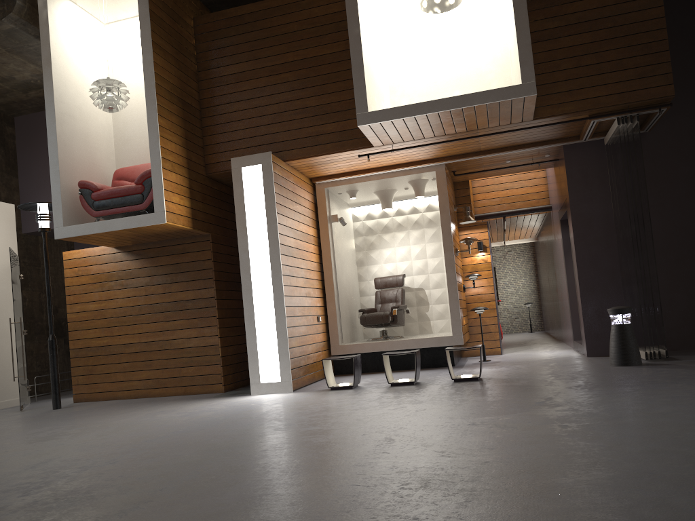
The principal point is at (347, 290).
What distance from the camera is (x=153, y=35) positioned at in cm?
749

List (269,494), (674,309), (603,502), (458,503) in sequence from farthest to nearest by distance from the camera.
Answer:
(674,309) → (269,494) → (458,503) → (603,502)

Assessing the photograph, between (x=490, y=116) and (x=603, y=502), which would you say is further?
(x=490, y=116)

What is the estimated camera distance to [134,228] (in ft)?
24.5

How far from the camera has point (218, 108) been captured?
27.7ft

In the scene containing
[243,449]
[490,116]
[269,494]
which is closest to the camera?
[269,494]

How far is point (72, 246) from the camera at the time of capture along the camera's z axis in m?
12.0

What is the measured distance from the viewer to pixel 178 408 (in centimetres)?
698

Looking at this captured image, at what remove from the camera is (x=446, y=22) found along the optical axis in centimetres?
846

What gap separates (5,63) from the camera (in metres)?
8.85

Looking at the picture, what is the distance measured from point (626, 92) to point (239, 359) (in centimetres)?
621

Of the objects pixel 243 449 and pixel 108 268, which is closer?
pixel 243 449

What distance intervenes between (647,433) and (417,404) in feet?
7.57

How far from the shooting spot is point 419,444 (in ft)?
12.6

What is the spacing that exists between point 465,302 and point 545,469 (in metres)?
7.53

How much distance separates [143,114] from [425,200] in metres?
4.84

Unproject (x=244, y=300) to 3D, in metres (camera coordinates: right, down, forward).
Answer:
(-1.33, 0.13, 7.75)

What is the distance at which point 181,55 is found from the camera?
26.7 feet

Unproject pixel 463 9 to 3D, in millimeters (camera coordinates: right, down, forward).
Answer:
(1618, -3937, 8406)

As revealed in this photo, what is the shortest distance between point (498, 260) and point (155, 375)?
39.5 ft

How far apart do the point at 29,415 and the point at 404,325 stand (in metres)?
5.97

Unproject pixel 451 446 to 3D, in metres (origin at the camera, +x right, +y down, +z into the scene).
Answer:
(0.64, 0.96, 3.71)
